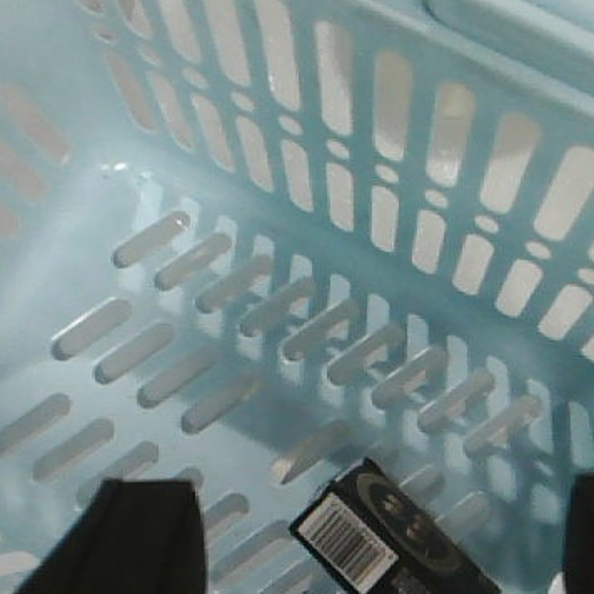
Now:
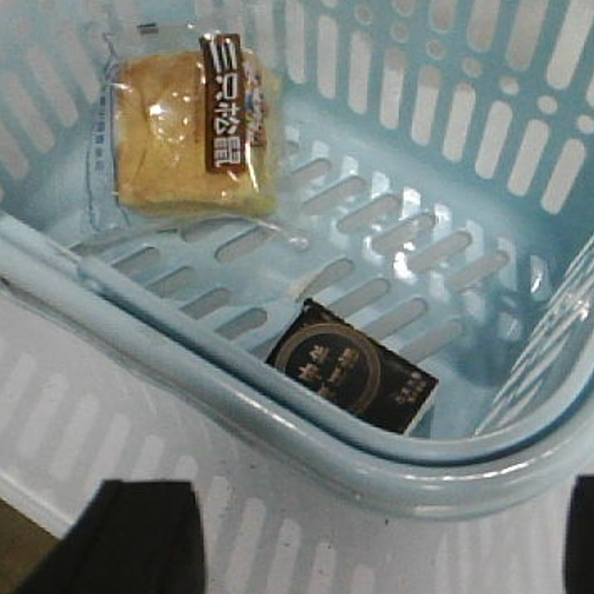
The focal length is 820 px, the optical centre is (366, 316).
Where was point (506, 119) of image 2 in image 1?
[534, 276]
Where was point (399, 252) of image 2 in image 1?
[407, 405]
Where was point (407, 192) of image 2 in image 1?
[413, 322]
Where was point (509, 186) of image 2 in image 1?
[540, 328]
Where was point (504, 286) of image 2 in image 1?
[537, 446]
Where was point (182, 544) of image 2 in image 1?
on the gripper
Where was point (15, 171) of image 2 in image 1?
out of view
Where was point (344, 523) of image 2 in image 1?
out of view
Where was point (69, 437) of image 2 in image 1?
out of view
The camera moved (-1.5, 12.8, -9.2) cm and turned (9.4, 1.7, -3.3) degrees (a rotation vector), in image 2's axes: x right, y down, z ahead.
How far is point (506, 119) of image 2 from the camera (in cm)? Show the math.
Same point in image 1: (534, 276)
Lens distortion: small
Corrected for the turn = (534, 276) rotated by (-9.4, -1.7, 3.3) degrees = (508, 420)
Parallax in y = 420 - 119 = 301 px
Pixels from centre = 420 - 316 = 104 px
Depth = (focal length × move down - pixels from centre × move ahead) / parallax = (820 × 12.8 - 104 × (-9.2)) / 301 = (10496 - (-956.8)) / 301 = 11452.8 / 301 = 38.0 cm
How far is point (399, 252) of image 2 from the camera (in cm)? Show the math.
Same point in image 1: (407, 405)
Lens distortion: small
Corrected for the turn = (407, 405) rotated by (-9.4, -1.7, 3.3) degrees = (374, 546)
Parallax in y = 546 - 252 = 294 px
Pixels from centre = 546 - 316 = 230 px
Depth = (focal length × move down - pixels from centre × move ahead) / parallax = (820 × 12.8 - 230 × (-9.2)) / 294 = (10496 - (-2116)) / 294 = 12612 / 294 = 42.9 cm
